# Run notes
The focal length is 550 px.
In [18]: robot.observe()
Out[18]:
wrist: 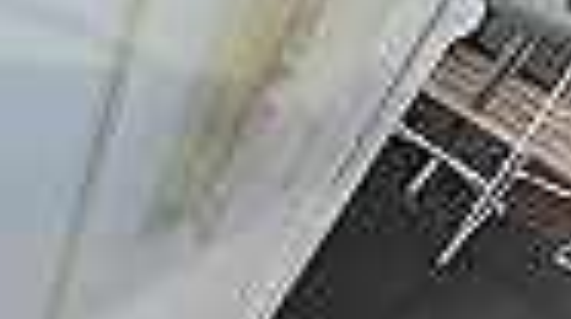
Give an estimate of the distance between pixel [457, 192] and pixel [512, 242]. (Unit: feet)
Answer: 0.8
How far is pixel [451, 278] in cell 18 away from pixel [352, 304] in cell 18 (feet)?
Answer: 1.3
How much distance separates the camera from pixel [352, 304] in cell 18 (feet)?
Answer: 5.1
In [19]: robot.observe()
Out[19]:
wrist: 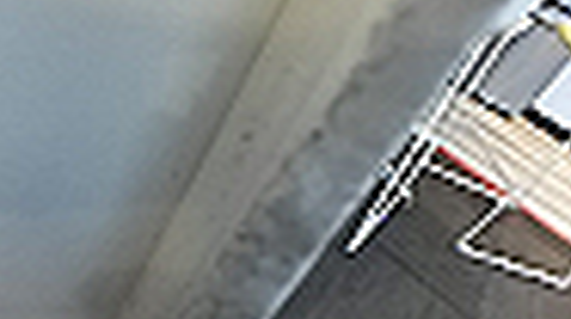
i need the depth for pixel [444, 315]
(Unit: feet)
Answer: 5.7
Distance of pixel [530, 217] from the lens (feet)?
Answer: 8.3
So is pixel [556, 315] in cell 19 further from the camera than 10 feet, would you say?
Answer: No.
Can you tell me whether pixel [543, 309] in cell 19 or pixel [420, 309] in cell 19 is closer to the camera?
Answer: pixel [420, 309] in cell 19
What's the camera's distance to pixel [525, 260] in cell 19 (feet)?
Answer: 7.2
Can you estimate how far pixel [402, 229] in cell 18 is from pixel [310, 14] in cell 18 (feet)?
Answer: 5.7
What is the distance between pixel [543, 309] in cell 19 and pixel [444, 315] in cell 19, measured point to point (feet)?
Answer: 1.6
